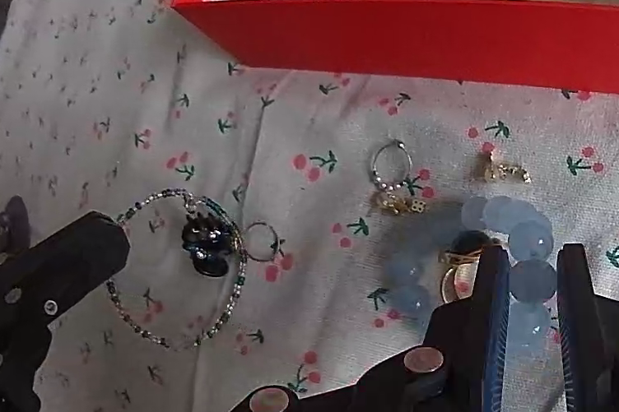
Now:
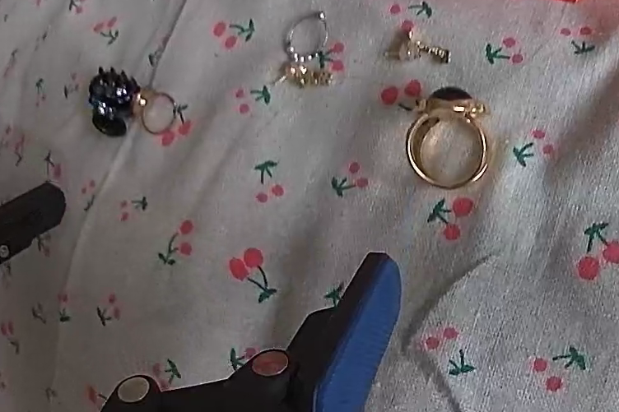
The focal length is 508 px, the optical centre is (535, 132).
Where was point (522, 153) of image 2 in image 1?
[614, 255]
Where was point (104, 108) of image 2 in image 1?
[202, 252]
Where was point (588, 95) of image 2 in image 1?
out of view
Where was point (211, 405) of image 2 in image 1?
on the gripper
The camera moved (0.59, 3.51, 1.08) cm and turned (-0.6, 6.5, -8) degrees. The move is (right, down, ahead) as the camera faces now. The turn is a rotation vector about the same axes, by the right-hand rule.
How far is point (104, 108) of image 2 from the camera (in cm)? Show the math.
Match in image 1: (202, 252)
Lens distortion: too large to triangulate
Depth by eye ~ 14.2 cm
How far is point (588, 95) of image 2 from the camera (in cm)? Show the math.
Match in image 1: out of view, so can't triangulate
Depth by eye ~ 15.8 cm
